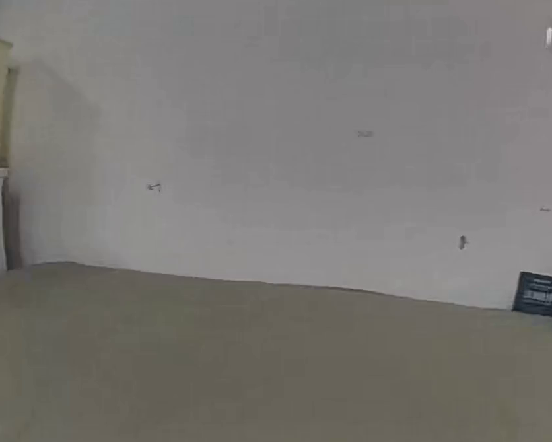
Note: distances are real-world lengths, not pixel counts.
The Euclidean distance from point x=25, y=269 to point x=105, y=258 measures 29 cm.
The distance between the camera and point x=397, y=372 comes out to 52 cm.
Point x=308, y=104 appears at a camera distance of 112 cm.
